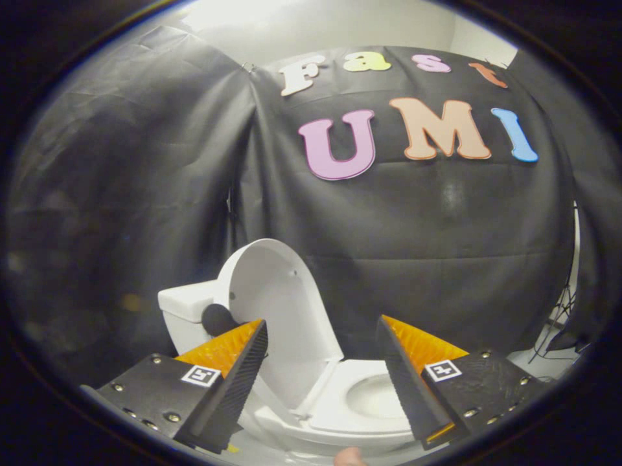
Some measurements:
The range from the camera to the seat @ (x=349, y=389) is 40 centimetres.
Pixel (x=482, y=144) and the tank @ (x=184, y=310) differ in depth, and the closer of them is the tank @ (x=184, y=310).
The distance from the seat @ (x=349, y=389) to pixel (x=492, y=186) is 88 centimetres.
